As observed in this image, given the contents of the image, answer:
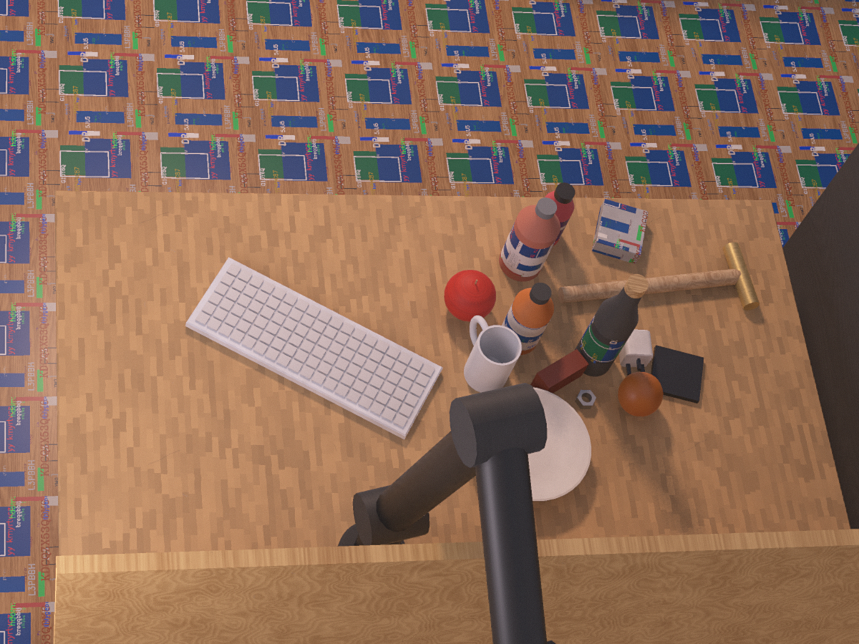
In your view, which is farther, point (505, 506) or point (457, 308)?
point (457, 308)

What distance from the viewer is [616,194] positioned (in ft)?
11.736

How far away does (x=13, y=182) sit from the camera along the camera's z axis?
330.3cm

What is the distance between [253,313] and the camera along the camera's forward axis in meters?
2.501

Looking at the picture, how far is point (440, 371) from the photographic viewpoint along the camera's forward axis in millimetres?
2522

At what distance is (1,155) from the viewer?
3327mm

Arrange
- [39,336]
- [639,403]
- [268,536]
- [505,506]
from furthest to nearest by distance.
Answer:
[39,336] > [639,403] > [268,536] > [505,506]

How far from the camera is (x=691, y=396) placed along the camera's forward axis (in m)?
2.591

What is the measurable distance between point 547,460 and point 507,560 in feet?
2.444

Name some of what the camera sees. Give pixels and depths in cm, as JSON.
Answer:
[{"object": "tile", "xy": [678, 373], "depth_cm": 260.6}, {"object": "nut", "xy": [587, 395], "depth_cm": 255.8}]

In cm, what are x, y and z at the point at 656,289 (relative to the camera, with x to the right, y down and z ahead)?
(35.3, -5.1, 266.0)

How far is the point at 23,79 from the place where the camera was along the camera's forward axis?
11.227ft

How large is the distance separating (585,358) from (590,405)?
0.071 m

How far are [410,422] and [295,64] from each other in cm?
132.3

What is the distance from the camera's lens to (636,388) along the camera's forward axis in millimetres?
2516

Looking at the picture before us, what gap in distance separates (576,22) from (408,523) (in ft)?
6.272

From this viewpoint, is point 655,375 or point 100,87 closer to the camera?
point 655,375

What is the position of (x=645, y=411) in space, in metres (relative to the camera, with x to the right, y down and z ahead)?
(0.318, 0.132, 2.525)
